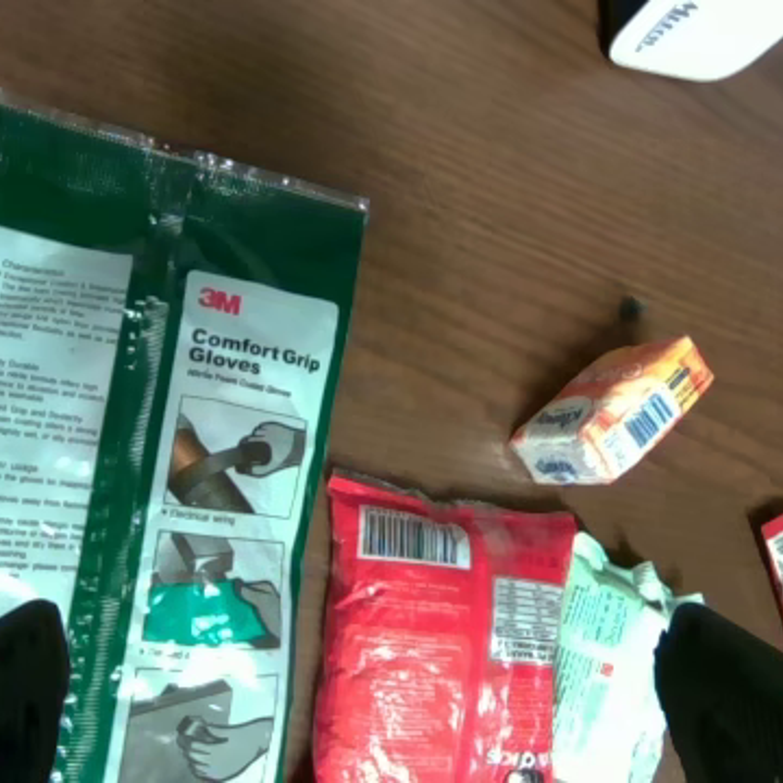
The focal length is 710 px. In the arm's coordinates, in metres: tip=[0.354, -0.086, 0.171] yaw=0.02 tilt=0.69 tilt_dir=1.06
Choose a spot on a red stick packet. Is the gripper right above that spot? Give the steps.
Red stick packet: at (431, 714)
Spot straight below the gripper: (168, 544)
Error right in the picture ≈ 0.095 m
Error up in the picture ≈ -0.062 m
Picture right, in the arm's axes = (cos(yaw), sin(yaw)) = (cos(0.02), sin(0.02)) = (1.000, 0.020)
Picture up, in the arm's axes = (-sin(yaw), cos(yaw)) = (-0.020, 1.000)
Move = error right × picture right + error up × picture up = 0.095 × (1.000, 0.020) + (-0.062) × (-0.020, 1.000) = (0.096, -0.060) m
Target = tip + move = (0.354, -0.086) + (0.096, -0.060) = (0.450, -0.146) m
Length of the move = √(0.096² + (-0.060)²) = 0.113 m
Lined up (within 0.02 m)? 0.113 ≥ 0.02, so no
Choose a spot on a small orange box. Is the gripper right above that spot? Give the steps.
Small orange box: at (625, 401)
Spot straight below the gripper: (168, 544)
Error right in the picture ≈ 0.169 m
Error up in the picture ≈ 0.056 m
Picture right, in the arm's axes = (cos(yaw), sin(yaw)) = (cos(0.02), sin(0.02)) = (1.000, 0.020)
Picture up, in the arm's axes = (-sin(yaw), cos(yaw)) = (-0.020, 1.000)
Move = error right × picture right + error up × picture up = 0.169 × (1.000, 0.020) + 0.056 × (-0.020, 1.000) = (0.168, 0.059) m
Target = tip + move = (0.354, -0.086) + (0.168, 0.059) = (0.522, -0.027) m
Length of the move = √(0.168² + 0.059²) = 0.178 m
Lined up (within 0.02 m)? 0.178 ≥ 0.02, so no
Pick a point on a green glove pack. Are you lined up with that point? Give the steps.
Green glove pack: at (151, 303)
Spot straight below the gripper: (168, 544)
Error right in the picture ≈ -0.010 m
Error up in the picture ≈ 0.085 m
Picture right, in the arm's axes = (cos(yaw), sin(yaw)) = (cos(0.02), sin(0.02)) = (1.000, 0.020)
Picture up, in the arm's axes = (-sin(yaw), cos(yaw)) = (-0.020, 1.000)
Move = error right × picture right + error up × picture up = -0.010 × (1.000, 0.020) + 0.085 × (-0.020, 1.000) = (-0.012, 0.085) m
Target = tip + move = (0.354, -0.086) + (-0.012, 0.085) = (0.342, -0.001) m
Length of the move = √((-0.012)² + 0.085²) = 0.086 m
Lined up (within 0.02 m)? 0.086 ≥ 0.02, so no
